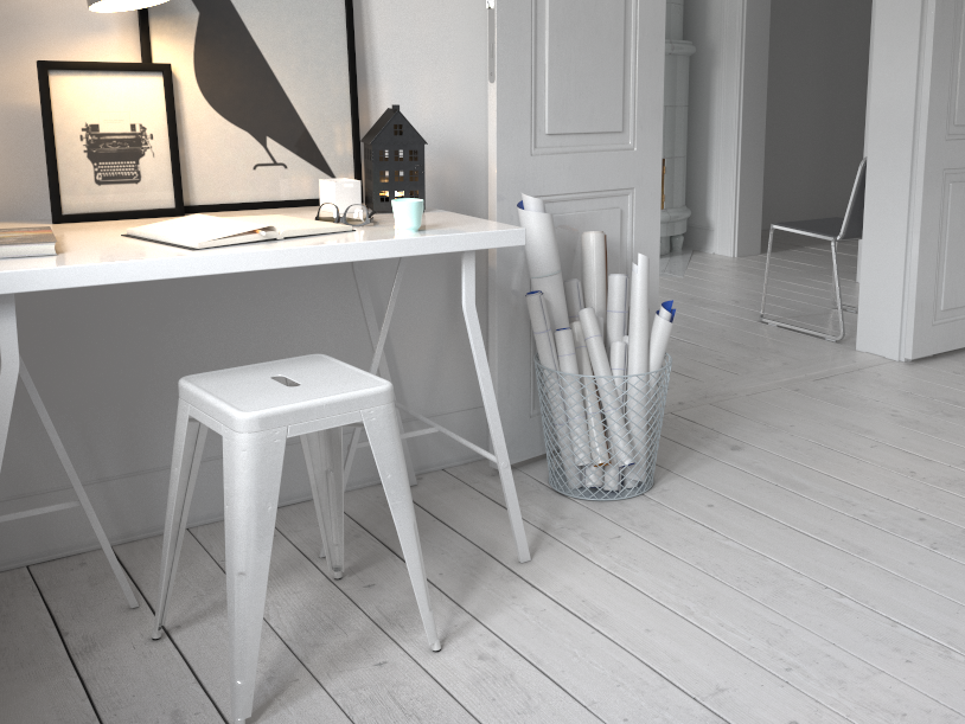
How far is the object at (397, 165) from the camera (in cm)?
246.8
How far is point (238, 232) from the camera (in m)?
2.058
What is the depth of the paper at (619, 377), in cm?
286.7
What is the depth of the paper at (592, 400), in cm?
282.4
